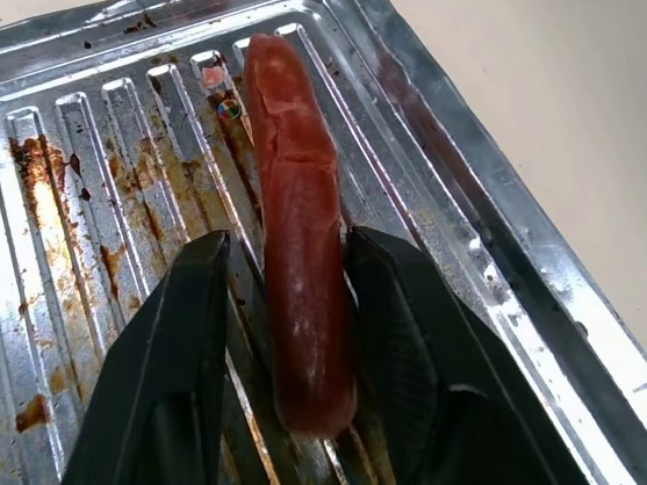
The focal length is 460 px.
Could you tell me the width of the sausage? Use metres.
0.015 metres
